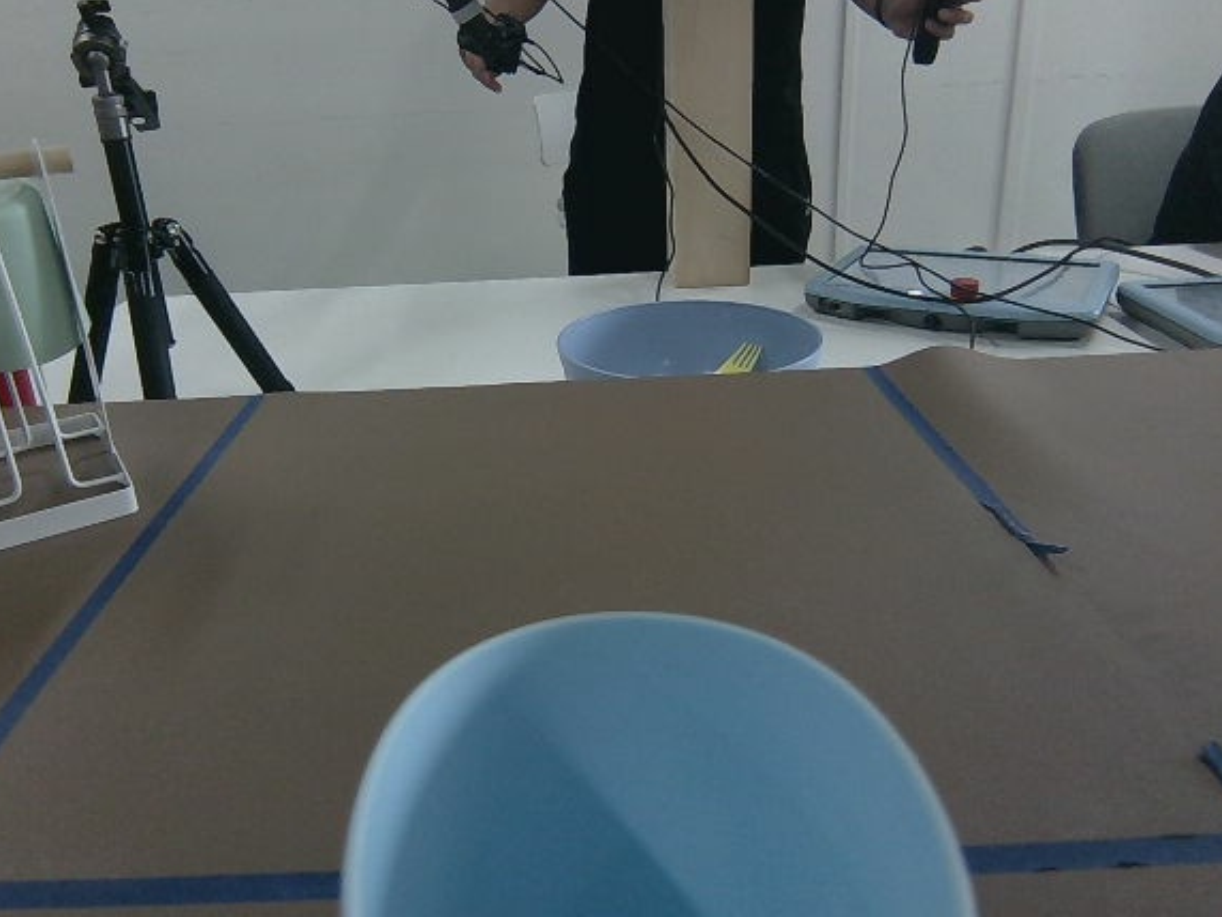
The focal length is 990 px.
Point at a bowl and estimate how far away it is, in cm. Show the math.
Location: (661, 338)
Edge pixels: (558, 344), (818, 331)
Size in pixels = √((818 - 558)² + (344 - 331)²) = 260 px
Physical size ≈ 19.6 cm
Depth = focal length × physical size / size in pixels = 990 × 19.6 / 260 = 74.6 cm
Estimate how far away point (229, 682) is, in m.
0.37
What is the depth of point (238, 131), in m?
2.40
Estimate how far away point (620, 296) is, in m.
1.21
